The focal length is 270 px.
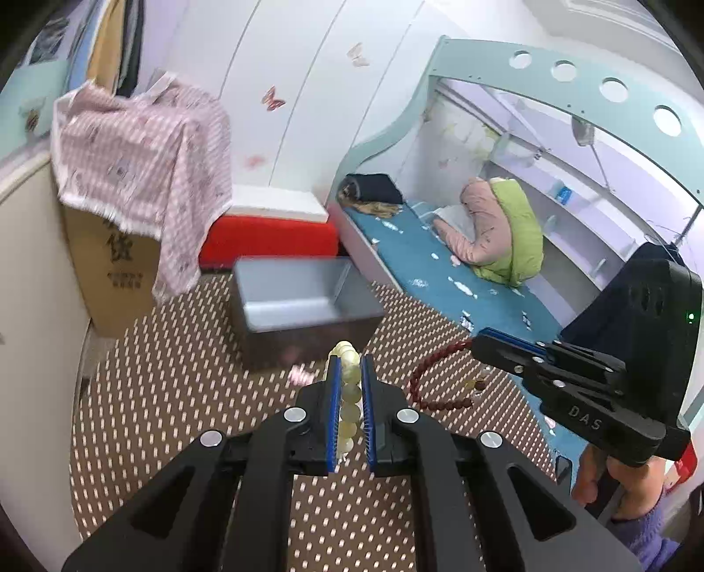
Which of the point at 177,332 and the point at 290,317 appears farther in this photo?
the point at 290,317

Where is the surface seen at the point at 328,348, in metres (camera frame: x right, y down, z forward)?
(-0.026, 0.055, 0.277)

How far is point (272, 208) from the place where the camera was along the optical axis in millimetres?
1236

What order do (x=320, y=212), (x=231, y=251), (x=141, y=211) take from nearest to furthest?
(x=141, y=211)
(x=231, y=251)
(x=320, y=212)

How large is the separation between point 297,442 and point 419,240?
4.884 feet

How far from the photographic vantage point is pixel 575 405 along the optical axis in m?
0.092

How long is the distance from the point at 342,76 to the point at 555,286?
1848 millimetres

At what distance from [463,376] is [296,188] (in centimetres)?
148.1

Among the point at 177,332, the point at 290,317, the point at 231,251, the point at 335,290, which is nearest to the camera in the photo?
the point at 177,332

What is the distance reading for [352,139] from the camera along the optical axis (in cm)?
142.0

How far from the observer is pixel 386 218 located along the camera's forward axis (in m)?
1.536

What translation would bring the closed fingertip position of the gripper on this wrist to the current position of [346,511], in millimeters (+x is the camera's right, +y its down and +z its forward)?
(-6, 147, 45)

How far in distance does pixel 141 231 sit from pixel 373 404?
0.758 meters

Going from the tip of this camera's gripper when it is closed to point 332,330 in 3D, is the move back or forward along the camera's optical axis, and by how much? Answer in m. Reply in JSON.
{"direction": "forward", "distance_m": 0.125}

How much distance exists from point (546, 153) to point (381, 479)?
2.207m

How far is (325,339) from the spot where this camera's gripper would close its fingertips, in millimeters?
134

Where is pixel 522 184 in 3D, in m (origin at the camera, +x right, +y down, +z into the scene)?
(1.243, -0.817, 1.610)

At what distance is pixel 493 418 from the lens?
30.6cm

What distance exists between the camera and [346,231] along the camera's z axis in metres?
1.445

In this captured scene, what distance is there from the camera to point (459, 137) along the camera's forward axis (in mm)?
1610

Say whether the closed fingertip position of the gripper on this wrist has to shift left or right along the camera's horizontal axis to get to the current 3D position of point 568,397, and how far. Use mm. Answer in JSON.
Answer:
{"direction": "right", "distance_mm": 107}

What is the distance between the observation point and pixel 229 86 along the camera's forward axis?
0.940 meters

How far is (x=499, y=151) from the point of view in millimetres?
1746

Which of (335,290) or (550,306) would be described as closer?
(335,290)

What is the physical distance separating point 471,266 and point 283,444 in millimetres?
1598

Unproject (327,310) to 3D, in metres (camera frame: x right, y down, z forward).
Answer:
(-0.034, 0.020, 0.355)

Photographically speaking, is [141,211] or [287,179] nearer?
[141,211]
